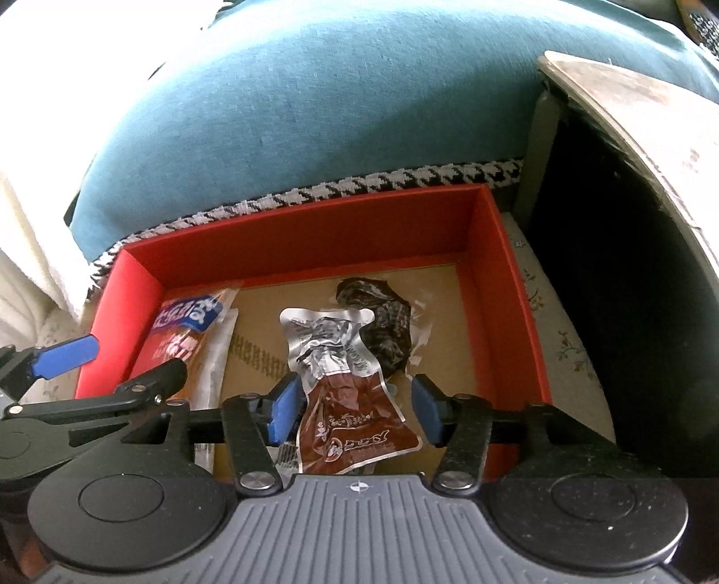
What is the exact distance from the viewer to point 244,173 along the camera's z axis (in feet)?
0.620

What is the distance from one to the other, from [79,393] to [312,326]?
0.173 meters

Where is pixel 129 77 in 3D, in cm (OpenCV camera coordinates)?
(-22.2, -22.0, 20.9)

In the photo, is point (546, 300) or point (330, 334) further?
point (546, 300)

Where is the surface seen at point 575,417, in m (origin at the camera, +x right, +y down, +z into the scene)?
(0.138, 0.072, 0.174)

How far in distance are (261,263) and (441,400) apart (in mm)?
187

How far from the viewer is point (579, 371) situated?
18.5 centimetres

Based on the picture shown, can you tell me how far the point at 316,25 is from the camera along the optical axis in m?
0.165

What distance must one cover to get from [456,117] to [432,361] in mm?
155

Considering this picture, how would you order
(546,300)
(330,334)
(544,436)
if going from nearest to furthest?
(544,436), (330,334), (546,300)

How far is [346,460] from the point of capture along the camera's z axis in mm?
150

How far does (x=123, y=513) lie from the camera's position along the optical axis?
0.125ft

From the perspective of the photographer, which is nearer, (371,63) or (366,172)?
(371,63)

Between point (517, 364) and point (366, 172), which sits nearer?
point (517, 364)

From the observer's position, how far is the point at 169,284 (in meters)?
0.262

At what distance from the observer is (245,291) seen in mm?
258

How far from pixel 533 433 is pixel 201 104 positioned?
22.8 centimetres

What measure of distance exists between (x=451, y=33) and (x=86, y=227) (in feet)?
0.968

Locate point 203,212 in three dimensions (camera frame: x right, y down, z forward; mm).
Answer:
(-107, -63, 207)

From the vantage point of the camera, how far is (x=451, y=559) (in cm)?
3.7

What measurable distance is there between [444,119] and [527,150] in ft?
0.234

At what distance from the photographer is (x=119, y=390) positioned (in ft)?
0.381

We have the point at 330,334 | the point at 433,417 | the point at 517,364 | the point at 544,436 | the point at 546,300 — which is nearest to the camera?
the point at 544,436
